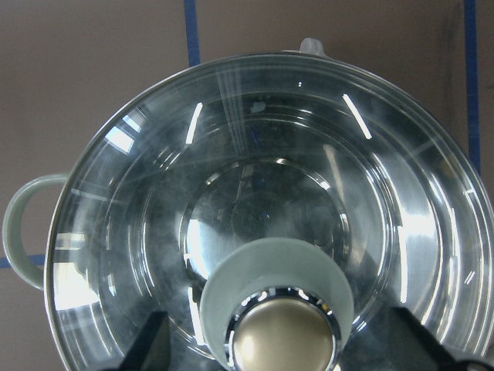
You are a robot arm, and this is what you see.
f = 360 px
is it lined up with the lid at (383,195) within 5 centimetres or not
Nope
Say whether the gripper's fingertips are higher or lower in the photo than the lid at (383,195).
Lower
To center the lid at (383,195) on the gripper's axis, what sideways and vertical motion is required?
Right 7.9 centimetres, then up 4.4 centimetres
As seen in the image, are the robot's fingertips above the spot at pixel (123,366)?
Yep
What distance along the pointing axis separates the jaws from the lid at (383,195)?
8.8 centimetres
